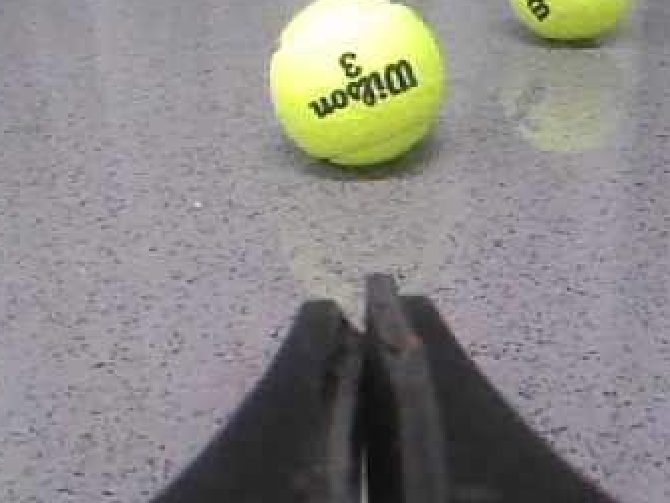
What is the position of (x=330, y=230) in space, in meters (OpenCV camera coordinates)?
(-0.001, -0.007, 0.346)

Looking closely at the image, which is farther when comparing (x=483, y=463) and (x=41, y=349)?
(x=41, y=349)

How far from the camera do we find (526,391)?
261 millimetres

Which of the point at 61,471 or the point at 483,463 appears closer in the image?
the point at 483,463

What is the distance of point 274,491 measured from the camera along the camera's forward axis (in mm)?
79

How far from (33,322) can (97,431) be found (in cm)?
6.0

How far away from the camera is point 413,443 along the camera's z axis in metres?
0.089

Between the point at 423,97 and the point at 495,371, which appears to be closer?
the point at 495,371

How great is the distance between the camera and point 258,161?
1.320 feet

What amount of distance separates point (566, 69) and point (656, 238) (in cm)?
18.4

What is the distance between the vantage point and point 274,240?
34.2 centimetres

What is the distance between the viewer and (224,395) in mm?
266

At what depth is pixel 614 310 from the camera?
0.292 m

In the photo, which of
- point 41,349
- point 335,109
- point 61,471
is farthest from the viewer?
point 335,109

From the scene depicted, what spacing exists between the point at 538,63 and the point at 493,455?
44.1 centimetres

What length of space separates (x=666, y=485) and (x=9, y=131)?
0.328 m

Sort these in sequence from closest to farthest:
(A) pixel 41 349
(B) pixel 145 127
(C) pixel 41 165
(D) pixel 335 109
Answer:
(A) pixel 41 349
(D) pixel 335 109
(C) pixel 41 165
(B) pixel 145 127

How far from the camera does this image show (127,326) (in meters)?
0.298

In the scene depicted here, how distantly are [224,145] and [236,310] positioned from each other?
13.4 centimetres

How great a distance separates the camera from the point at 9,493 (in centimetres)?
23.9

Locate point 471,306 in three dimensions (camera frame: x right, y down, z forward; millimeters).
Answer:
(41, 16, 298)

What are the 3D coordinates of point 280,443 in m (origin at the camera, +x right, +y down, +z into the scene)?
(-0.005, 0.016, 0.088)

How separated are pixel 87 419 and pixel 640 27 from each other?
41.3 centimetres
